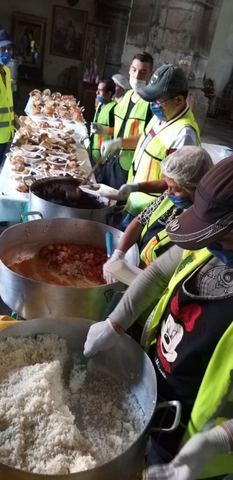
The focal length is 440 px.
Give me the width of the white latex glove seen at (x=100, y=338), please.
About 0.3 feet.
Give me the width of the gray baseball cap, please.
About 0.5 feet.
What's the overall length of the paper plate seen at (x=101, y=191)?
I'd say 0.7 feet.
